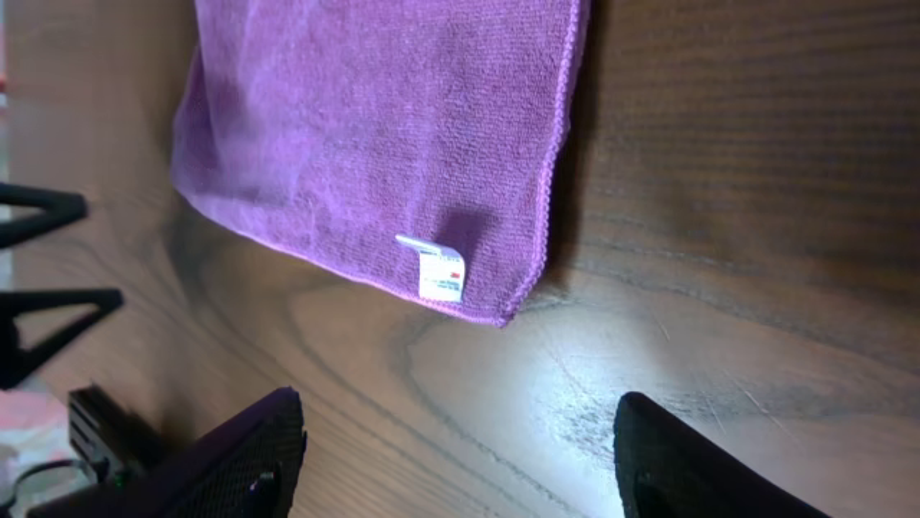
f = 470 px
Q1. For alignment with the purple cloth @ (371, 117), is a rightward move of the end effector required? (Y/N)
A1. N

Q2. image from the wrist: is it up or down to get on the purple cloth @ (371, 117)
A2. up

